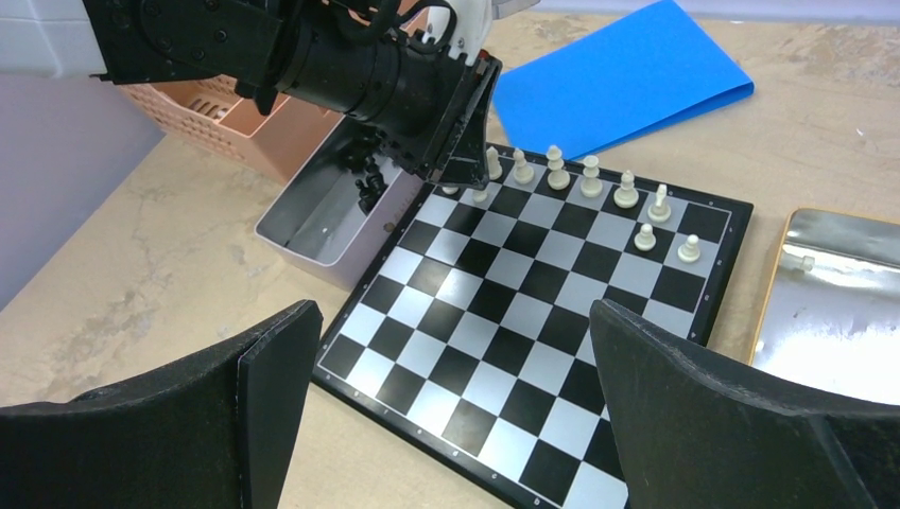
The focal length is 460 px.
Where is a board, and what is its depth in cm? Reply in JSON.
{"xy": [454, 355], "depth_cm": 36.2}
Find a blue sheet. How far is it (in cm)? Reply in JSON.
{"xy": [645, 74], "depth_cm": 46.6}
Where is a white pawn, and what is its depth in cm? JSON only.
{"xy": [591, 186], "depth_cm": 40.1}
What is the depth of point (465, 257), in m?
0.405
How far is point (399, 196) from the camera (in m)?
0.442
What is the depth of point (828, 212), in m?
0.307
